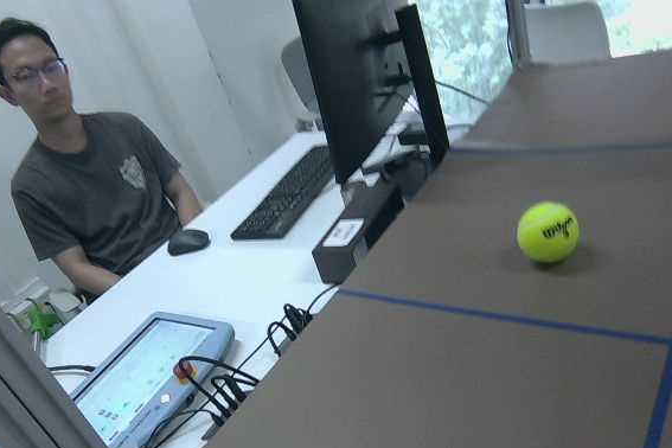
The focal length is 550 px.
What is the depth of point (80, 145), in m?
1.503
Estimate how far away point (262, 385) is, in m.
0.663
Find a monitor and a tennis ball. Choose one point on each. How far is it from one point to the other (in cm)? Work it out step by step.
Monitor: at (368, 58), depth ≈ 100.2 cm
Tennis ball: at (546, 228), depth ≈ 63.6 cm
Gap in the image plane ≈ 38.2 cm
Depth gap = 100.2 - 63.6 = 36.6 cm
Straight-line distance = sqrt(gap in the image plane^2 + depth gap^2) = sqrt(38.2^2 + 36.6^2) = 52.9 cm
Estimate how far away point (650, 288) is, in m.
0.582
